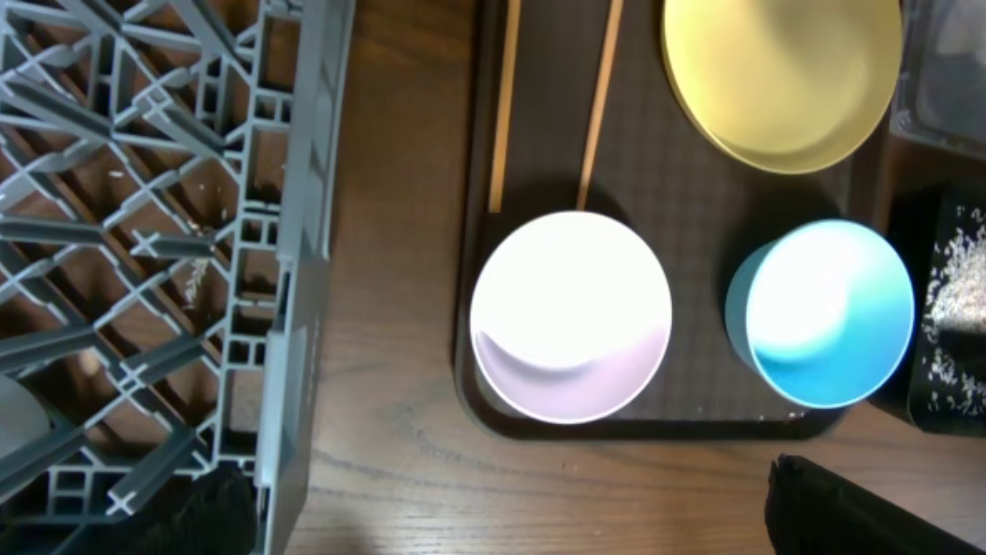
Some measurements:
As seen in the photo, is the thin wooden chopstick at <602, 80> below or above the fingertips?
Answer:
above
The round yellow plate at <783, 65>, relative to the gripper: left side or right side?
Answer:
right
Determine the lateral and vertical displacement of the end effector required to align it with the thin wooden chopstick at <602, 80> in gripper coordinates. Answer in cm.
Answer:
right: 6.5 cm; up: 4.7 cm
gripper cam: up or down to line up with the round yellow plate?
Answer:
up
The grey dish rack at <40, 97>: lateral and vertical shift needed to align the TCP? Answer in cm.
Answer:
left: 19.2 cm; up: 5.0 cm
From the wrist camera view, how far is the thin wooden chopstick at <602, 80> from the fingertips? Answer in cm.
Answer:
31.0 cm
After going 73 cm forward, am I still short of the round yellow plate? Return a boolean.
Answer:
false
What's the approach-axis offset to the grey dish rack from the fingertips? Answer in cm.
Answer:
16.6 cm
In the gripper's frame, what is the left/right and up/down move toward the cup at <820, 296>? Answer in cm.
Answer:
right: 22.9 cm; down: 9.5 cm
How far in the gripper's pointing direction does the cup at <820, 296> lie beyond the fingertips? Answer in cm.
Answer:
27.7 cm
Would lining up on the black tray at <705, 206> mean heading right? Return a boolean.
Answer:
true
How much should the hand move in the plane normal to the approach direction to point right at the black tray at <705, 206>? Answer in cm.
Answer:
right: 14.0 cm; down: 3.3 cm
